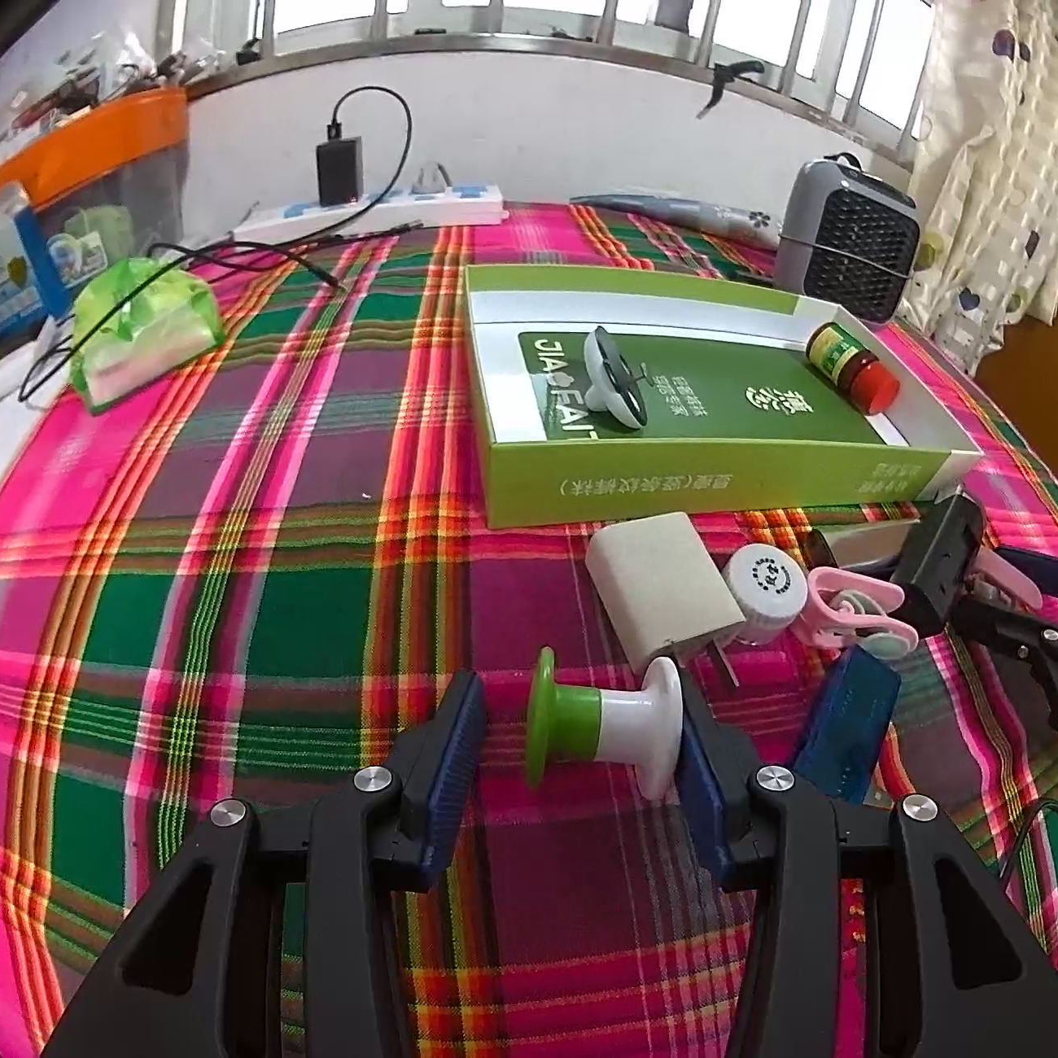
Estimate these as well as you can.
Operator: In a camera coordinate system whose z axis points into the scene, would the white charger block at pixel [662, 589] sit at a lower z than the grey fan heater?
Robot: yes
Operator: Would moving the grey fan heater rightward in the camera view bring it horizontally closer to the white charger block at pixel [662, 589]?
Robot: no
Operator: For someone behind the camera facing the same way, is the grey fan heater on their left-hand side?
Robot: no
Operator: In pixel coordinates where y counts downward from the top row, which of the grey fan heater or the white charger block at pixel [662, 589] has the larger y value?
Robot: the white charger block
